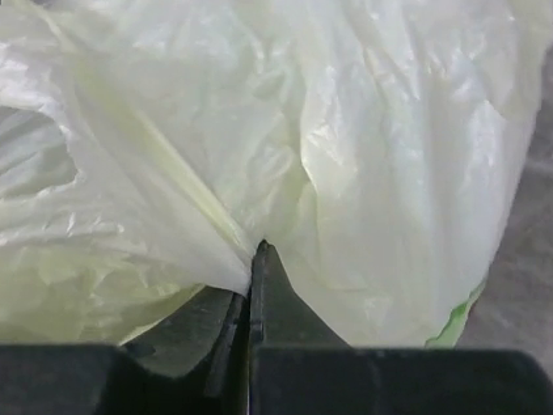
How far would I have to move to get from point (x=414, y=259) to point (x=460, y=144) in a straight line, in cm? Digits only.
4.6
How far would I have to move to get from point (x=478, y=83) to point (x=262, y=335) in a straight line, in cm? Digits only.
14.6
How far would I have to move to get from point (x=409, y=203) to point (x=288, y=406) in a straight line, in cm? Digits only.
15.8
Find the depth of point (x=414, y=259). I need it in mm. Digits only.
179
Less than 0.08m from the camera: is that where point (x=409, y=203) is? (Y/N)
N
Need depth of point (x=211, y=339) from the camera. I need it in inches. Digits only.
3.2
